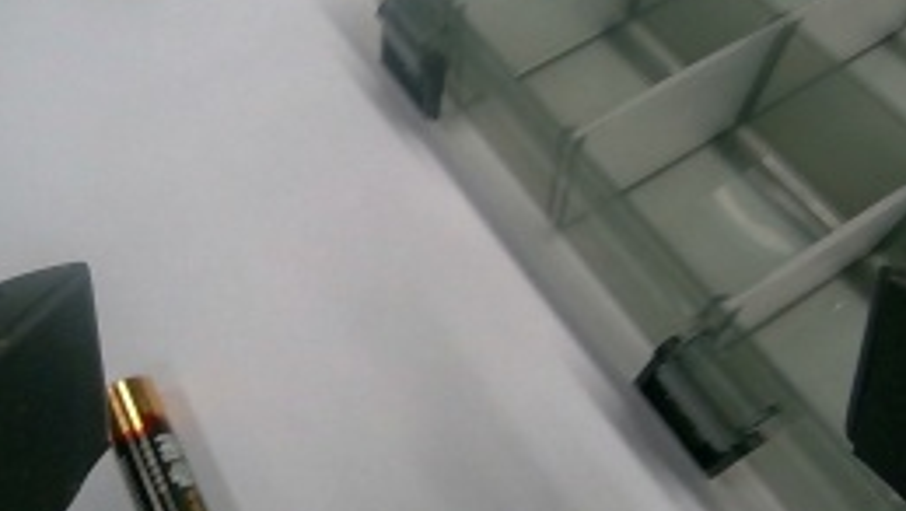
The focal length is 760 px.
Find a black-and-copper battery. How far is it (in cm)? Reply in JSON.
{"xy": [148, 446], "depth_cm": 17.2}
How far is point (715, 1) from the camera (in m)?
0.20
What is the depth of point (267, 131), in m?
0.23
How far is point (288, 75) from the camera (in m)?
0.24
